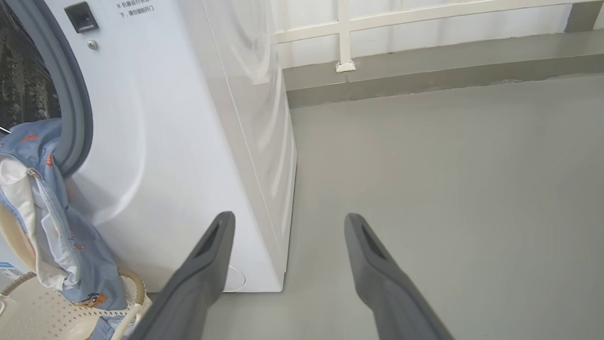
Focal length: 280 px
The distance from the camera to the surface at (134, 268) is 17.1 in.
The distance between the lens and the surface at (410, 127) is 32.2 in.
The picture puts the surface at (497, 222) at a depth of 21.0 in.
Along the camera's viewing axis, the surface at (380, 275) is 3.1 in out.
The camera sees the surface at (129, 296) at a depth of 17.0 in.
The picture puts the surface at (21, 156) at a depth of 11.6 in.
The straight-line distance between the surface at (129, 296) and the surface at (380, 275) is 19.7 in.
